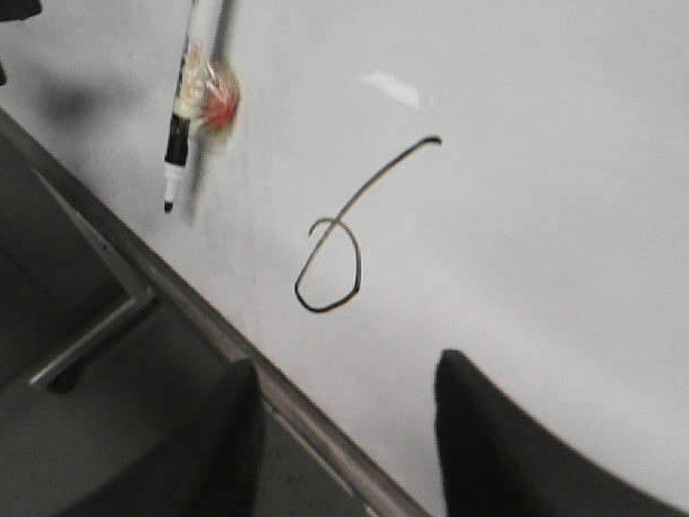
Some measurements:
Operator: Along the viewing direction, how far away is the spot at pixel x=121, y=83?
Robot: About 392 millimeters.
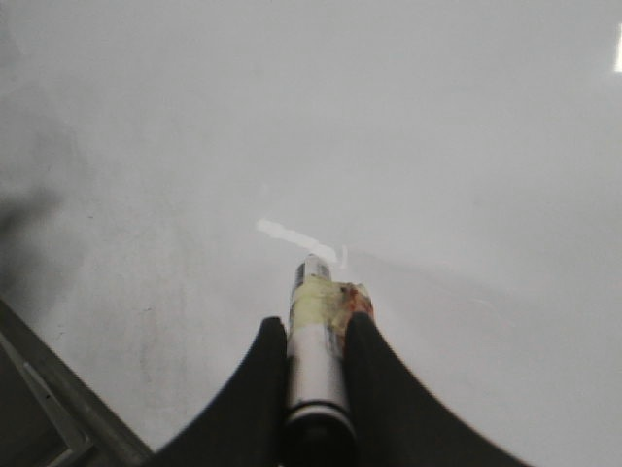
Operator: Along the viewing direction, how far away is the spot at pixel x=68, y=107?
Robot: About 455 millimeters.
